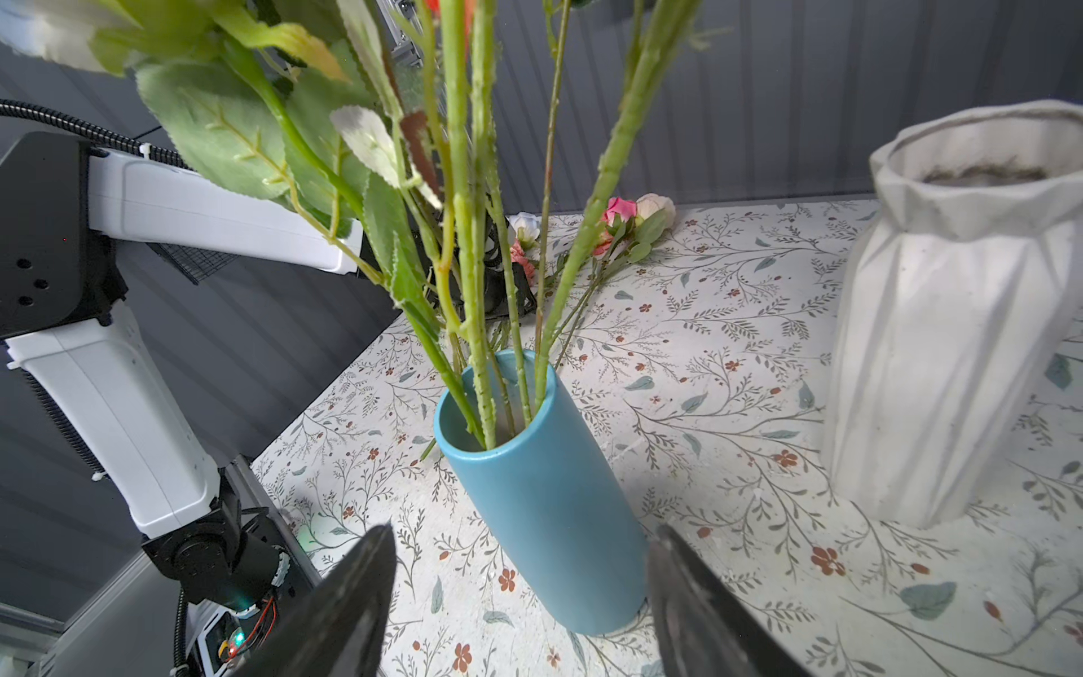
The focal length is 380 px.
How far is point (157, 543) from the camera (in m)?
0.349
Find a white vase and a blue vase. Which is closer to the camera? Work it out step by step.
White vase: at (964, 269), depth ≈ 15.6 cm
Blue vase: at (543, 489), depth ≈ 19.0 cm
Depths: 15.6 < 19.0
Closer to the camera: white vase
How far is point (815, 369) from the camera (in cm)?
36.9
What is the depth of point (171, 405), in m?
0.341
